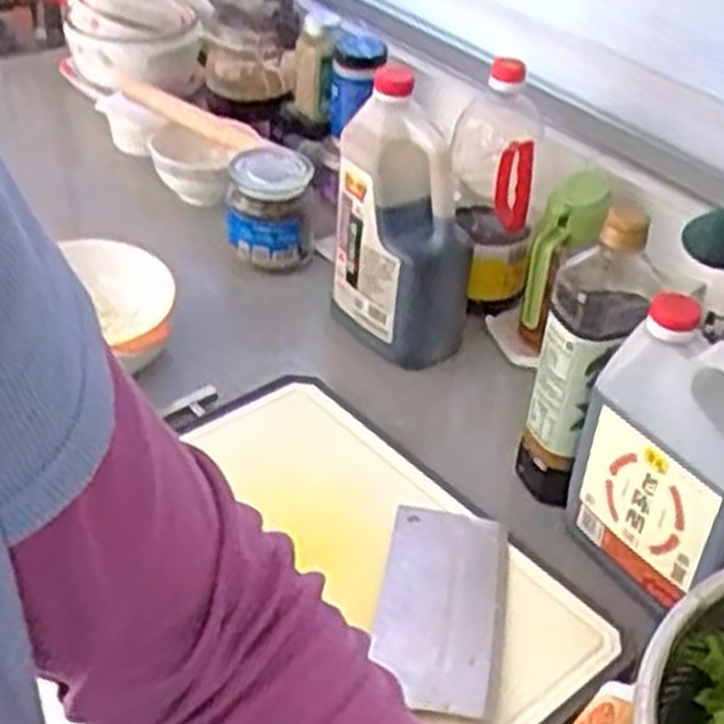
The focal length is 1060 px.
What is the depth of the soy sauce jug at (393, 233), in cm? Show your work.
Opposite edges: (412, 72), (397, 365)
Actual span ≈ 28.6 cm
Span in the image = √((412 − 397)² + (365 − 72)²) = 293 px
Depth = focal length × actual span / span in the image = 1060 × 28.6 / 293 = 103.5 cm
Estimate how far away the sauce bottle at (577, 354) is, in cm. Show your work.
Opposite edges: (641, 208), (521, 478)
Actual span ≈ 24.4 cm
Span in the image = √((641 − 521)² + (478 − 208)²) = 295 px
Depth = focal length × actual span / span in the image = 1060 × 24.4 / 295 = 87.7 cm
